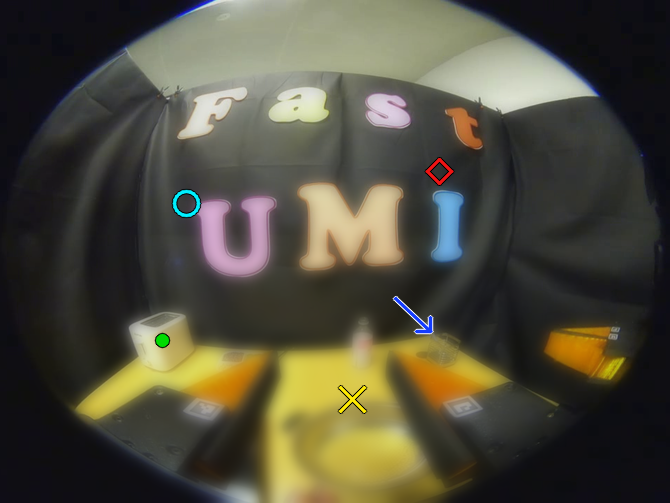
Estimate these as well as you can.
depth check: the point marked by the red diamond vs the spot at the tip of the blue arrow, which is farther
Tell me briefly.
Looks like the point marked by the red diamond.

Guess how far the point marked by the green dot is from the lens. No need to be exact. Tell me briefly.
Maybe 455 mm.

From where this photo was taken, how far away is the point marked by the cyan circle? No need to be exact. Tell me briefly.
Roughly 683 mm from the viewpoint.

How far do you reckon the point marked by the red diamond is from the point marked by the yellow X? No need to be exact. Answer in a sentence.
It comes to 883 mm.

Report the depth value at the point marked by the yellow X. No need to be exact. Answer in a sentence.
I'd estimate 426 mm.

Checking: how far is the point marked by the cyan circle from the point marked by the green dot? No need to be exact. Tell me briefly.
Close to 548 mm.

